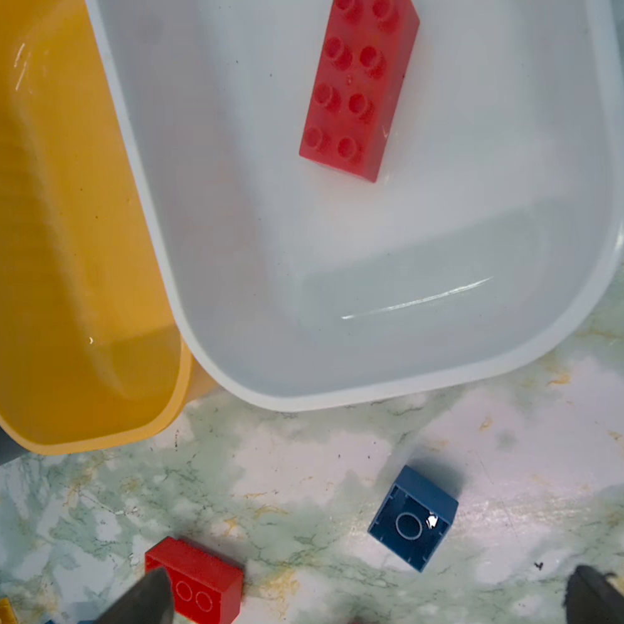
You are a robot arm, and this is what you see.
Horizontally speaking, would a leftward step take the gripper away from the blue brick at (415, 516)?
Yes.

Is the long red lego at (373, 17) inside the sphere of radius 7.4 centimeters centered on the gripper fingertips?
No.

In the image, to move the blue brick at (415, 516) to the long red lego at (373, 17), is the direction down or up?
Up.

